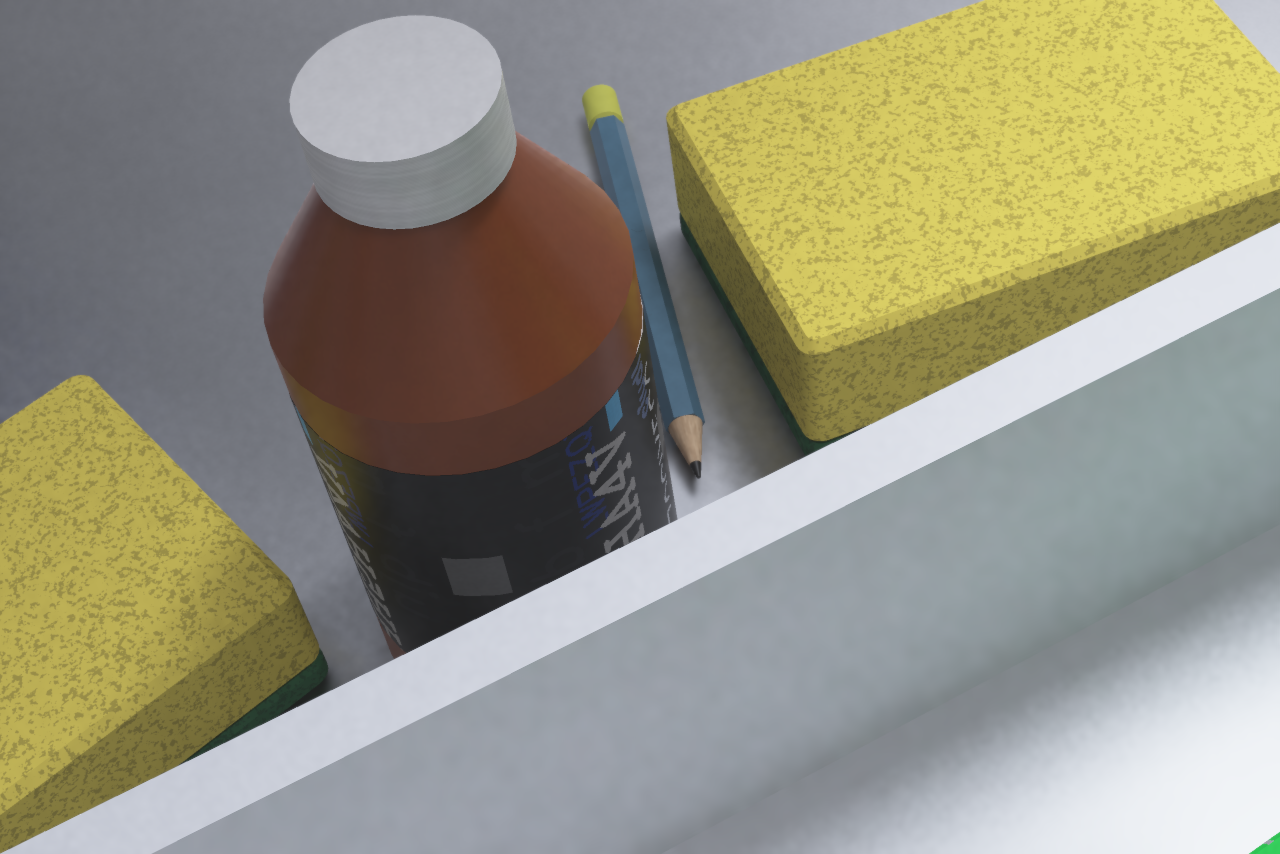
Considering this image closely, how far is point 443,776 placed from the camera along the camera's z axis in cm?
28.9

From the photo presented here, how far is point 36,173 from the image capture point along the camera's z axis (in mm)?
467

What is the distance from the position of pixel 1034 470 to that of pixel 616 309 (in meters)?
0.070

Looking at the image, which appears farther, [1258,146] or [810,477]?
[1258,146]

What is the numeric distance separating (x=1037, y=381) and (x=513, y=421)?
0.079 m

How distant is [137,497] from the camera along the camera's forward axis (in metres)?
0.364

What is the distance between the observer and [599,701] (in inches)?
11.61

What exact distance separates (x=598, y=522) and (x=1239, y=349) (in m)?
0.105

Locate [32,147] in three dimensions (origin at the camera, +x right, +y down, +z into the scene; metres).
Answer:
(-0.144, -0.066, 0.473)

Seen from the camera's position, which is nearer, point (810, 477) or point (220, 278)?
point (810, 477)

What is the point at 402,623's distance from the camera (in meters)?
0.344

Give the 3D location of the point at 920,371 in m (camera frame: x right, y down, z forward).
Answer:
(0.053, -0.010, 0.377)

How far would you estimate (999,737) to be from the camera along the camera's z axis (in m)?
0.344

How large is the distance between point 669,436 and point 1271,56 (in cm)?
16.7

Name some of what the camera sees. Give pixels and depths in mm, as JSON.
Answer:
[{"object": "pencil", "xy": [650, 275], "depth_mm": 415}]

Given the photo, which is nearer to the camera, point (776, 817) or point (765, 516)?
point (765, 516)

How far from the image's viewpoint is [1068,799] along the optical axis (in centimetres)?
33.6

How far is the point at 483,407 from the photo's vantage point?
0.290m
